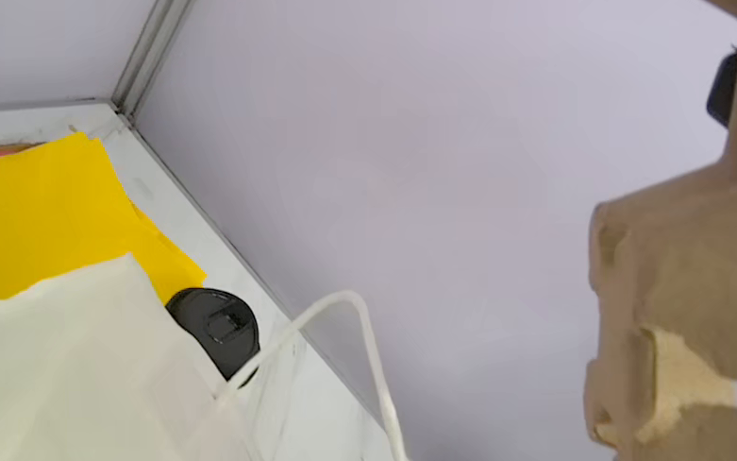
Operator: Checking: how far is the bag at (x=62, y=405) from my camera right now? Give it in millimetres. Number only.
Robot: 300
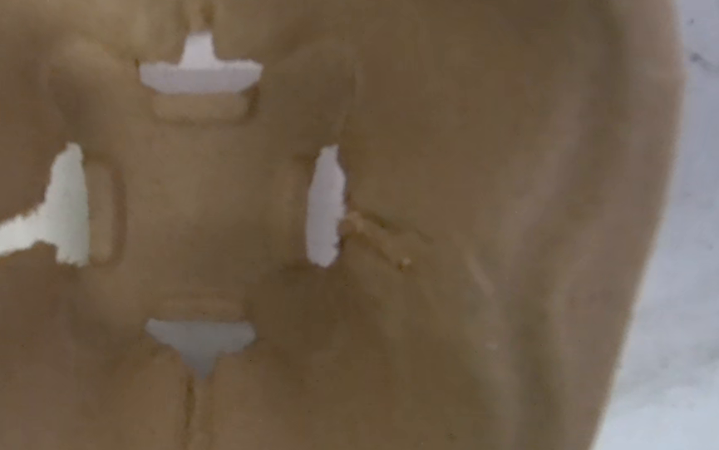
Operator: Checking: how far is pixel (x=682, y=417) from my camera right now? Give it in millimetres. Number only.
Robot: 138
